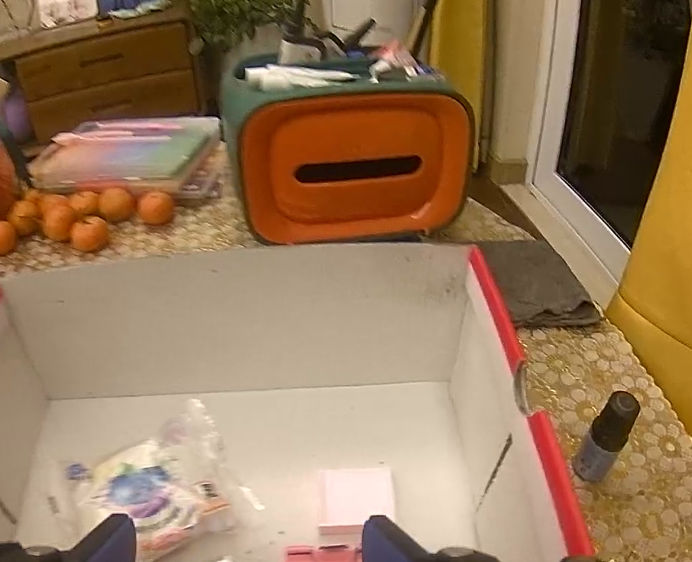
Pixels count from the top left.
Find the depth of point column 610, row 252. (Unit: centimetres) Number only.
128
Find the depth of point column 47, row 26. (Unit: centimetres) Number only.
156
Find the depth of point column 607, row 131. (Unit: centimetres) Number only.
153
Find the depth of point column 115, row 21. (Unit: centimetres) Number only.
148
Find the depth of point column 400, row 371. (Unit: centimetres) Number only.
36
